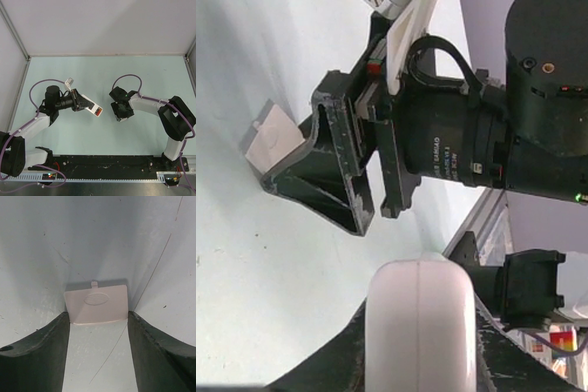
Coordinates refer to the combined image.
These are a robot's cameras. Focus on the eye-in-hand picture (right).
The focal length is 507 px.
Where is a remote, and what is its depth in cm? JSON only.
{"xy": [420, 338], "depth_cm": 7.5}
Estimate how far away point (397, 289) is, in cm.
7.8
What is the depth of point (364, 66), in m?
0.247
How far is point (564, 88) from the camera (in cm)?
18.2
